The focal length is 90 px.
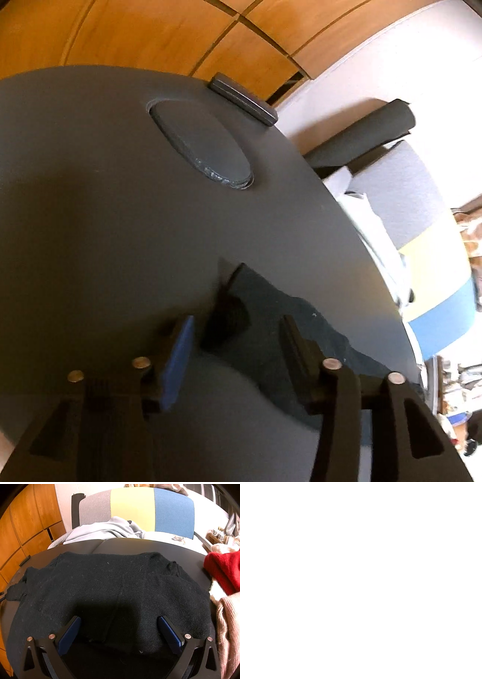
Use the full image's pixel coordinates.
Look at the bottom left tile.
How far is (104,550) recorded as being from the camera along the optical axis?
0.254 meters

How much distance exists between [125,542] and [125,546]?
0.037 m

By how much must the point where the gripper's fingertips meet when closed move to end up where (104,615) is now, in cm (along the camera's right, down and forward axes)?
(-2.1, -0.3, -1.8)

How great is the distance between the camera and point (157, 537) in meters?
0.490

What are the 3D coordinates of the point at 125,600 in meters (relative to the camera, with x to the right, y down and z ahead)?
(0.008, 0.015, 0.119)

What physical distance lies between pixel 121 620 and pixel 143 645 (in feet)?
0.134

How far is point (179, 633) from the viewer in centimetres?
6.3

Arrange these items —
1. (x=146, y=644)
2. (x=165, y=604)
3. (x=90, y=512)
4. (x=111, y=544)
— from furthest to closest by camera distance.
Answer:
(x=90, y=512) → (x=111, y=544) → (x=165, y=604) → (x=146, y=644)

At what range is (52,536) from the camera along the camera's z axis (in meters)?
0.845

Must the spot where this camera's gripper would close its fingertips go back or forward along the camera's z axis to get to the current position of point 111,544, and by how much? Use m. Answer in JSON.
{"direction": "forward", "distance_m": 0.149}

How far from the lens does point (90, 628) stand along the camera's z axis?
0.332 ft

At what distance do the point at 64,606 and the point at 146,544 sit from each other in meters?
0.278

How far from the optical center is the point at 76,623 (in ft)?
0.308

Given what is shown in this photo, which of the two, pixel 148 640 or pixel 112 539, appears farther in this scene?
pixel 112 539

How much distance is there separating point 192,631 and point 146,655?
6.8cm

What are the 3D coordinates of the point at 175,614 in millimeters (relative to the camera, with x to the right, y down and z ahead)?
(73, 33, 101)

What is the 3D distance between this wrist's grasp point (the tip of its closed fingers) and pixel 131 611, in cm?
2.5

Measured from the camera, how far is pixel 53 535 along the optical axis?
86.3 centimetres

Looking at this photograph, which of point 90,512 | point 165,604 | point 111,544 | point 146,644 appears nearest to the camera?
point 146,644

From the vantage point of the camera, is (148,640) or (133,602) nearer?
(148,640)

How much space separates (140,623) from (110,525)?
0.686 metres

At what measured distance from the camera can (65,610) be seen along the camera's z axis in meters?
0.114

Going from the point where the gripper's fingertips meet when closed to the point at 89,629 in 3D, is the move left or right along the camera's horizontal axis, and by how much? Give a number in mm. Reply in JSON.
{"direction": "left", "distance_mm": 38}

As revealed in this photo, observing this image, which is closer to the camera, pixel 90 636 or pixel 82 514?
pixel 90 636

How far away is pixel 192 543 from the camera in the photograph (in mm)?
411

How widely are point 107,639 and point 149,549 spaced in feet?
0.828

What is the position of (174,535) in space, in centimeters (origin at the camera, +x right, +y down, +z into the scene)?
(37.9, -36.8, 47.5)
